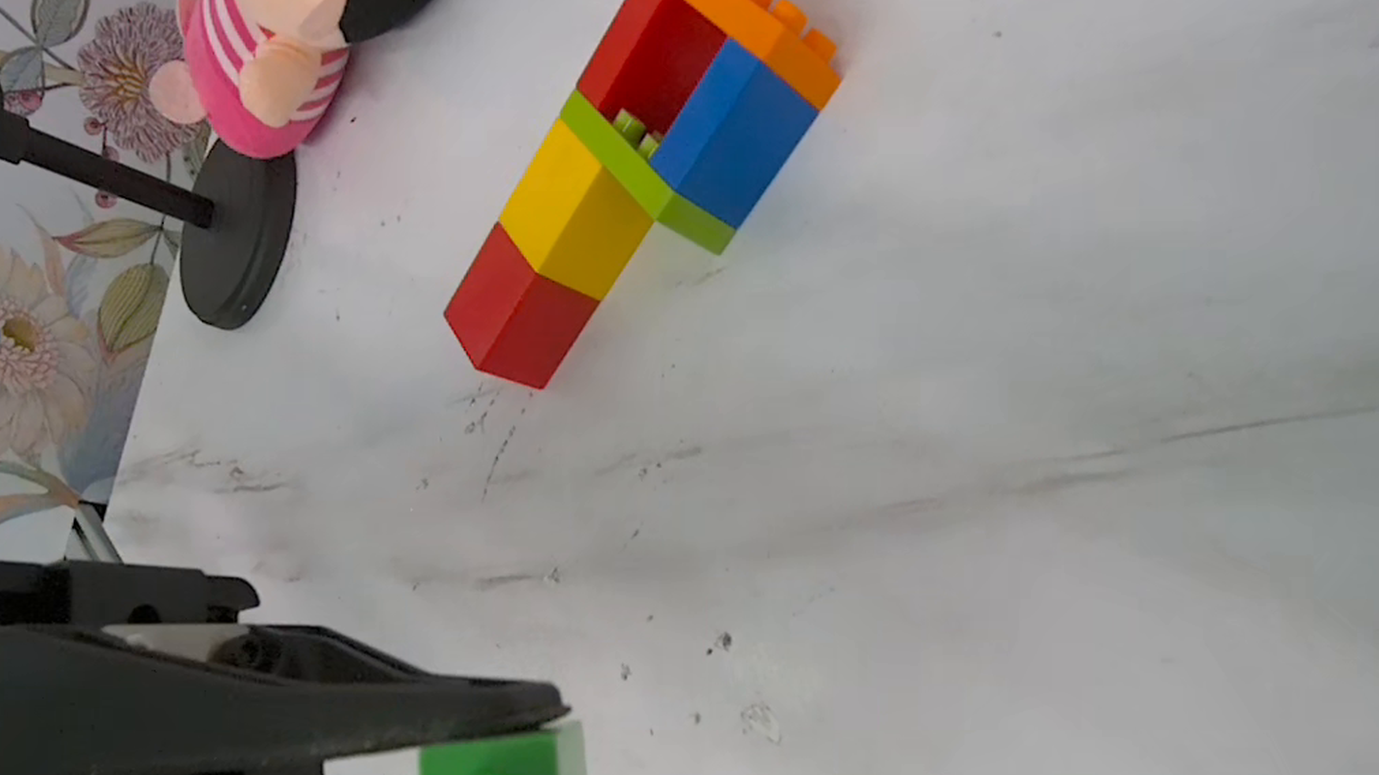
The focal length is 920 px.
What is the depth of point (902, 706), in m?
0.226
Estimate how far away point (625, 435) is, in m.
0.301
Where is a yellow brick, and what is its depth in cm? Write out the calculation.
Pixel: (574, 217)
Opposite edges: (522, 179), (633, 252)
Apparent size = √((633 − 522)² + (252 − 179)²) = 133 px
Actual size ≈ 4.2 cm
Depth = focal length × actual size ÷ apparent size = 920 × 4.2 ÷ 133 = 29.1 cm
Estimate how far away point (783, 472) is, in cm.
25.7
